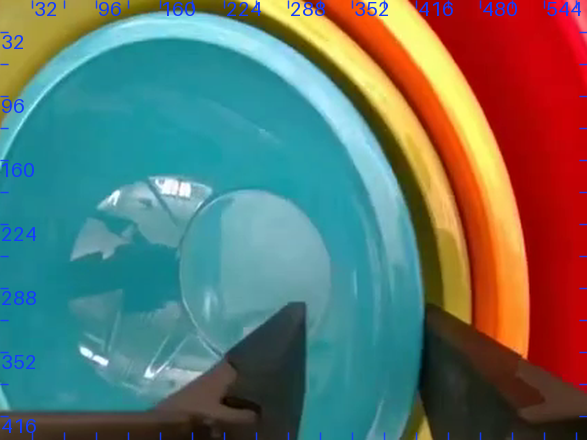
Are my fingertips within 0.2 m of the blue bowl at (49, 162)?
yes
